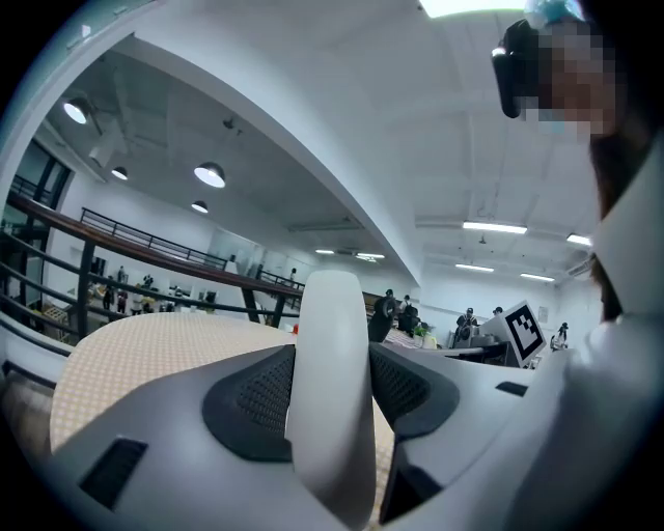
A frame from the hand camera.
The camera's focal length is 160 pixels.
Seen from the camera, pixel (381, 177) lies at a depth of 8 ft.
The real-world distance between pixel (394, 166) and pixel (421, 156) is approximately 2 ft.
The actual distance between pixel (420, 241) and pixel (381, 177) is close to 11 ft.
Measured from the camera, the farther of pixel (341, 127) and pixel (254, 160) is pixel (254, 160).
